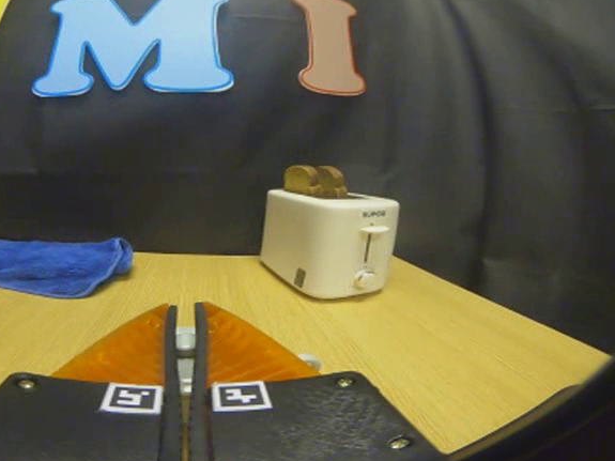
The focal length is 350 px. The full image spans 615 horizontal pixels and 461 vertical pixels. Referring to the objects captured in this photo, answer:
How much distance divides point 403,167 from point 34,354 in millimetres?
725

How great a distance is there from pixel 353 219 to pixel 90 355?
368 mm

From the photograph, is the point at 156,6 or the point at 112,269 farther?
the point at 156,6

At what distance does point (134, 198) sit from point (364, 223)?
40.9cm

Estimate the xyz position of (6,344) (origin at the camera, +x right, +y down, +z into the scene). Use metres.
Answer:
(-0.260, 0.142, 0.214)

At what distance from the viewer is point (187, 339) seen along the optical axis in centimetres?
10.9

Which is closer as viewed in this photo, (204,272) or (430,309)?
(430,309)

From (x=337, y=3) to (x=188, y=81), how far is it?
0.414m

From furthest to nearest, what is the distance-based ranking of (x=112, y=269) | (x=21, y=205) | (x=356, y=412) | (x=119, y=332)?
1. (x=21, y=205)
2. (x=112, y=269)
3. (x=119, y=332)
4. (x=356, y=412)

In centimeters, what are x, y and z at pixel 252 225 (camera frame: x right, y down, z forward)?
(-10.4, -1.2, 65.0)

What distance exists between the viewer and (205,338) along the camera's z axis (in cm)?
10.9

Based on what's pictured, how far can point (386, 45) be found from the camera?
2.195ft

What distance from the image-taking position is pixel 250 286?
504mm

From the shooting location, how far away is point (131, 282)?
1.472ft

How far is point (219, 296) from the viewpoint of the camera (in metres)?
0.451

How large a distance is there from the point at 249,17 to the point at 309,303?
0.594m

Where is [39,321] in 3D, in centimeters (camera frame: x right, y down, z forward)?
(-27.3, 12.8, 27.5)

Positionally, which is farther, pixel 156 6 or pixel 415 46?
pixel 415 46

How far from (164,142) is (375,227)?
1.295 feet

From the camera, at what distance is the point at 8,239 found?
491mm

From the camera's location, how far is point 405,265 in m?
0.660

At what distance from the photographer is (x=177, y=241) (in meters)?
0.614

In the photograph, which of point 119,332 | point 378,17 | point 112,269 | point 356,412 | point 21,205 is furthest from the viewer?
point 378,17
